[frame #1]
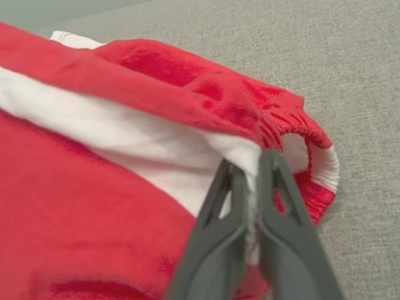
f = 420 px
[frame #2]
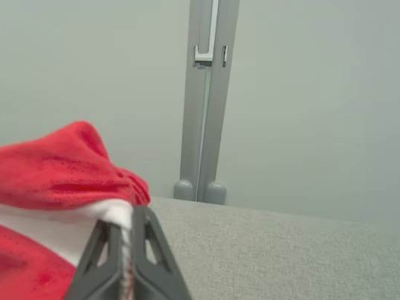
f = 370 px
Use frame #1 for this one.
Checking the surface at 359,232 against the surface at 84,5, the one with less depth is the surface at 359,232.
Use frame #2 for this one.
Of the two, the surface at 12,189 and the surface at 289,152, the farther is the surface at 289,152.
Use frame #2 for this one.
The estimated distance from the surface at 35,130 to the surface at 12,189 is 27.9 in.
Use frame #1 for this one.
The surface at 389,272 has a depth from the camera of 5.9 in.
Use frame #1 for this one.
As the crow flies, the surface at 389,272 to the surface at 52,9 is 30.7 in.
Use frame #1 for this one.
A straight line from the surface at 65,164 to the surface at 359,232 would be 4.5 in long.
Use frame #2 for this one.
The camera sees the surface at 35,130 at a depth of 29.5 in.
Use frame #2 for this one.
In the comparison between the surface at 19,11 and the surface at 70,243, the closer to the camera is the surface at 70,243.
